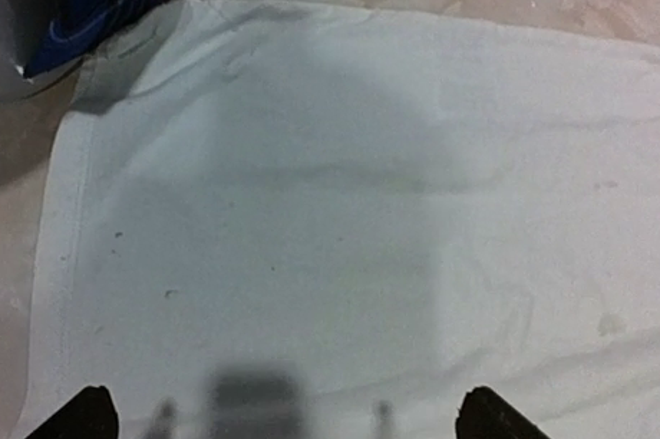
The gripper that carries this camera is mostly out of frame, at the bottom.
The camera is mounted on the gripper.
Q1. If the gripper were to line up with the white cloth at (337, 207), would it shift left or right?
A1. From what I can see, right.

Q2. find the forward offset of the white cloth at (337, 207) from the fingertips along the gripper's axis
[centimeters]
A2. It's 12.1 cm.

